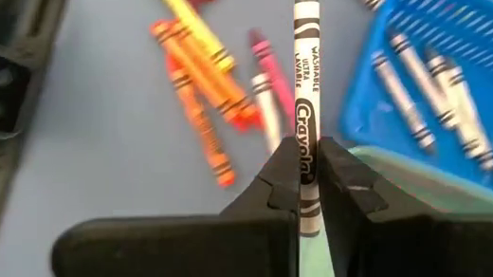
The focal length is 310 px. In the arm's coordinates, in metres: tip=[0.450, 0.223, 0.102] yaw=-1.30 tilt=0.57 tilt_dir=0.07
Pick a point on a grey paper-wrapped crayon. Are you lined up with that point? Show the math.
Grey paper-wrapped crayon: pixel (304, 78)
Where the gripper would land: (274, 162)
Gap right in the picture ≈ -0.003 m
Gap up in the picture ≈ 0.025 m
Picture right, in the arm's axes = (cos(yaw), sin(yaw)) = (cos(-1.30), sin(-1.30)) = (0.267, -0.964)
Picture up, in the arm's axes = (-sin(yaw), cos(yaw)) = (0.964, 0.267)
Move = gap right × picture right + gap up × picture up = -0.003 × (0.267, -0.964) + 0.025 × (0.964, 0.267) = (0.023, 0.010) m
New position = tip + move = (0.450, 0.223) + (0.023, 0.010) = (0.473, 0.233) m
Distance to move = √(0.023² + 0.010²) = 0.025 m
Lined up (within 0.02 m)? 0.025 ≥ 0.02, so no
